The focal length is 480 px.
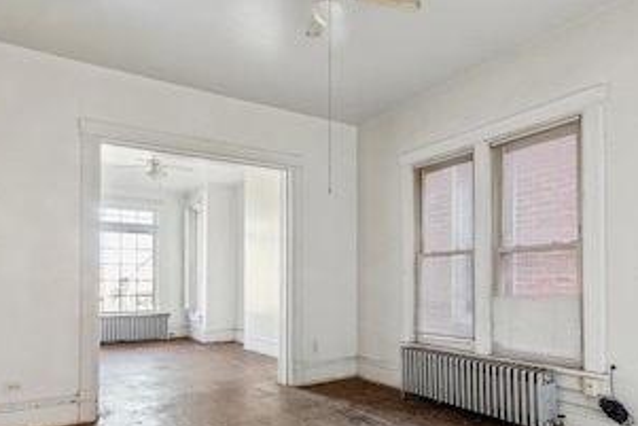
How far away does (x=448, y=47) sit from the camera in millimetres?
3852

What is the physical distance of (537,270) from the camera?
3582mm

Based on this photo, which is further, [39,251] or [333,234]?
[333,234]

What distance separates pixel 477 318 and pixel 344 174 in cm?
236

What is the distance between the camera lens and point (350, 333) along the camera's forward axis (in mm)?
5321

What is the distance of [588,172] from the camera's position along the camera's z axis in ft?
10.5

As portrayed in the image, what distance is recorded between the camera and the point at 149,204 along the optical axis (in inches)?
365

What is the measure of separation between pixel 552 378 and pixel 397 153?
8.87ft

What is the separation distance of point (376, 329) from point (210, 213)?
173 inches

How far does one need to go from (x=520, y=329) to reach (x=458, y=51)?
2251 millimetres

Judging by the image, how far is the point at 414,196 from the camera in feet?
15.9

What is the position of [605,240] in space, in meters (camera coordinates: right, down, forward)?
(1.91, 0.21, 3.05)

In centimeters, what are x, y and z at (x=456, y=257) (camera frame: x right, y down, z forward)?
(131, 45, 436)

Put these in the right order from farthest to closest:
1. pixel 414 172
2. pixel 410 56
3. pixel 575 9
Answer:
pixel 414 172 > pixel 410 56 > pixel 575 9

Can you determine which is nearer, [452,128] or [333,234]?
[452,128]

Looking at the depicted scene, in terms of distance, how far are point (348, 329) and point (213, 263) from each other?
373cm

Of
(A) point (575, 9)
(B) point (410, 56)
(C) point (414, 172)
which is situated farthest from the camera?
(C) point (414, 172)

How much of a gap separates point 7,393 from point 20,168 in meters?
1.69

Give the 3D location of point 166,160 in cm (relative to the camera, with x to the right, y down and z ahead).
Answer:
(-221, -69, 740)

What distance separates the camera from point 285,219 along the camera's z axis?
17.1ft

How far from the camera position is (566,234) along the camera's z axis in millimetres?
3389

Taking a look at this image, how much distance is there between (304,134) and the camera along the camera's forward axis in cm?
533

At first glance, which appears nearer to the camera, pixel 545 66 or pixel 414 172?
pixel 545 66
